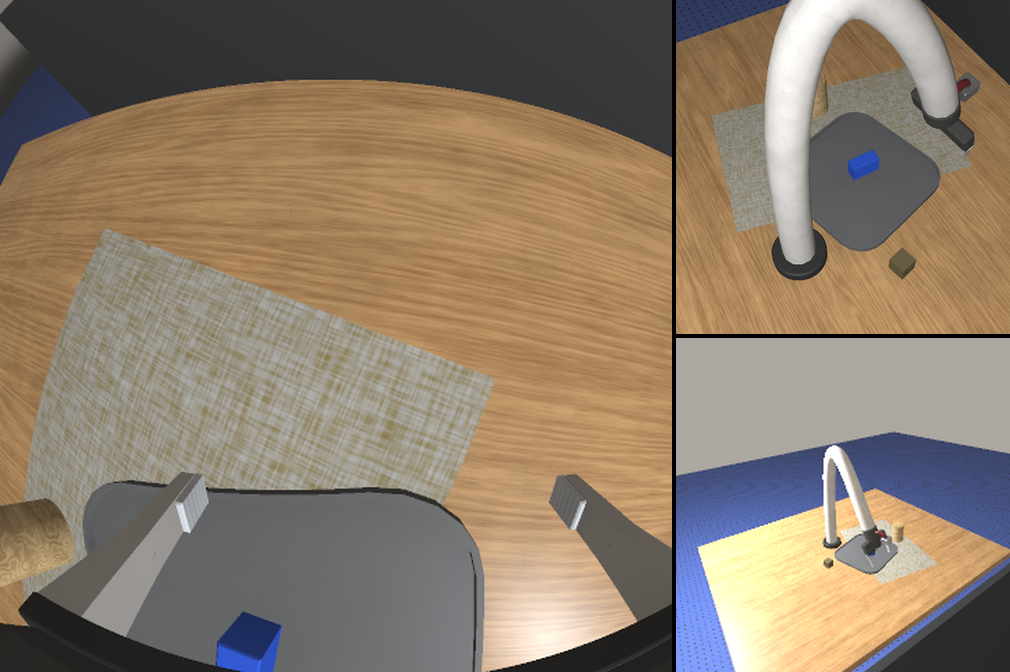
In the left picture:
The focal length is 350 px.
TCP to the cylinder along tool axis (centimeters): 4
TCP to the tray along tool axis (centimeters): 5
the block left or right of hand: left
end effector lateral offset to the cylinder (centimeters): left 23
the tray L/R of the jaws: left
